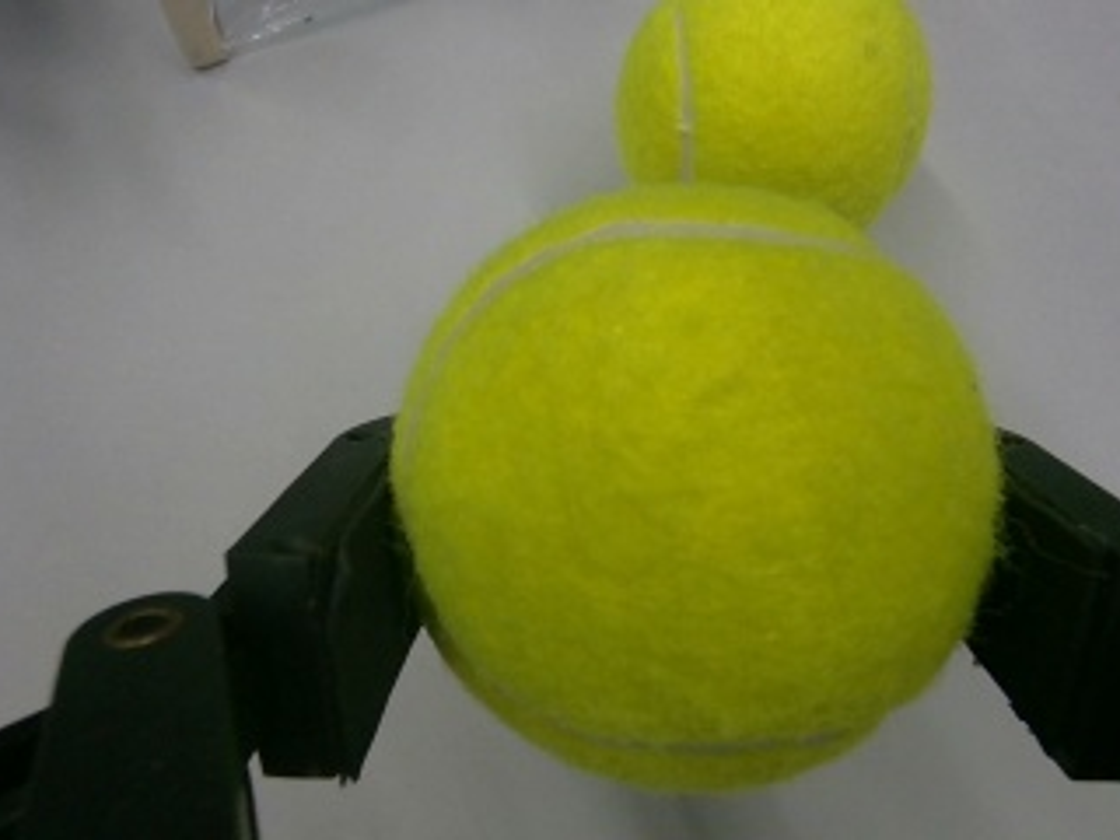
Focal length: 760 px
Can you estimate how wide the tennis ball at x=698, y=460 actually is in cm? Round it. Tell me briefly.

To fit around the tennis ball at x=698, y=460, the fingers should spread 6 cm.

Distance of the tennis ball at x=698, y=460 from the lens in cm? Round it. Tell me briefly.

The tennis ball at x=698, y=460 has a depth from the camera of 6 cm.

